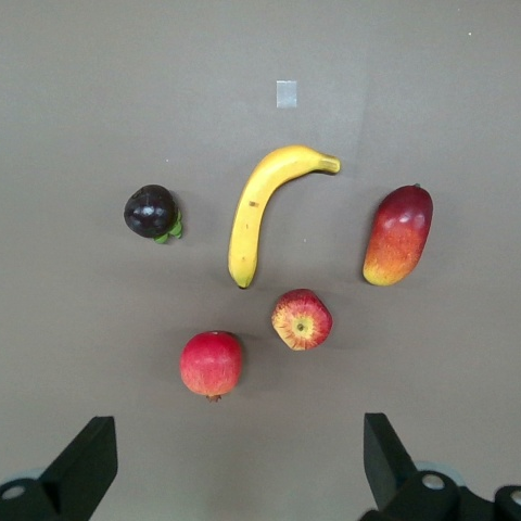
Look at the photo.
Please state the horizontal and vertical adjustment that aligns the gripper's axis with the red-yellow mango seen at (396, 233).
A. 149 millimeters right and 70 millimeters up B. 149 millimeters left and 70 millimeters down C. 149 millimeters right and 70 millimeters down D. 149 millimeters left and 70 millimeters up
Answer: A
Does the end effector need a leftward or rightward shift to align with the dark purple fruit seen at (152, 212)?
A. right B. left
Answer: B
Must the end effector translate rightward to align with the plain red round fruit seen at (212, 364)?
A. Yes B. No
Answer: B
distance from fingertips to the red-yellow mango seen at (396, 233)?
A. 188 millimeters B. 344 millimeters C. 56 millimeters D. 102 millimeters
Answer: B
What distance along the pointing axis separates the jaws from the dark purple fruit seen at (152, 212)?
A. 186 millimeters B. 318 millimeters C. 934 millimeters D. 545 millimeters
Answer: B
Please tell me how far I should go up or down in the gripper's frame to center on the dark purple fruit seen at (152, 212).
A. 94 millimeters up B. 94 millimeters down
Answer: A
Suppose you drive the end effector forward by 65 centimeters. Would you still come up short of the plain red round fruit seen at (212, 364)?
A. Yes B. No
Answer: B
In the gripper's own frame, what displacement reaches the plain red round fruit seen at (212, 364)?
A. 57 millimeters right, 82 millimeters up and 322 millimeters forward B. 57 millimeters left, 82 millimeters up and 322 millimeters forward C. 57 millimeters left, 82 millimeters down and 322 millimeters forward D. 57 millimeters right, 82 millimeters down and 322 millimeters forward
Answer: C
